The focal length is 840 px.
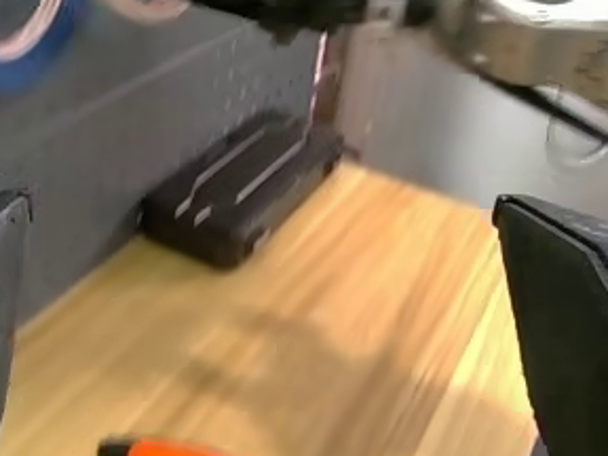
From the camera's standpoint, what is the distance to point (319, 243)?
0.619 metres

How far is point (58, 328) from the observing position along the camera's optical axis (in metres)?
0.499

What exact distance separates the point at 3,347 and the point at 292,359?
401 mm

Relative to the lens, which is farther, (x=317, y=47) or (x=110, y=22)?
(x=317, y=47)

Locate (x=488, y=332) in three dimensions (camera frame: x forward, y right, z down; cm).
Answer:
(56.0, 11.7, 6.6)

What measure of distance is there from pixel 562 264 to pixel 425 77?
3.207 feet

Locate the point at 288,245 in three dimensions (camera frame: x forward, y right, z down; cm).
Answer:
(61.3, -1.3, 1.2)

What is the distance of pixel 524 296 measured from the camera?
0.381 feet

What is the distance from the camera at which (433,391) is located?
0.502 m

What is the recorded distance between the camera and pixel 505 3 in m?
0.389

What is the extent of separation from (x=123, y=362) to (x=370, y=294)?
0.583 feet

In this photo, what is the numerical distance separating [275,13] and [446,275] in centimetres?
26.6

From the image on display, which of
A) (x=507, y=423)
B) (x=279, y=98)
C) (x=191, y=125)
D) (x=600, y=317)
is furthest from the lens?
(x=279, y=98)

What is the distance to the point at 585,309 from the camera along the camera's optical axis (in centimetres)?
10.2

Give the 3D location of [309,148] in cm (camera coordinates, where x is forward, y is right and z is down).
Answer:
(68.3, 0.2, -6.6)

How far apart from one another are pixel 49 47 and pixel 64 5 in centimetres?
2.4

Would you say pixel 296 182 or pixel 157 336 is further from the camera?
pixel 296 182

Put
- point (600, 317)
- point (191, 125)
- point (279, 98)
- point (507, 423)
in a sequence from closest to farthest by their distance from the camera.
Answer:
point (600, 317)
point (507, 423)
point (191, 125)
point (279, 98)

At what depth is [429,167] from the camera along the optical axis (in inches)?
42.51

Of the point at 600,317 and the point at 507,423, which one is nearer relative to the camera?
the point at 600,317

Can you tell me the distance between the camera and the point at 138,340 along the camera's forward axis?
499mm

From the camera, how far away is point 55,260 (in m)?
0.505

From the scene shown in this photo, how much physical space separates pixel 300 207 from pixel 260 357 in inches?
7.23
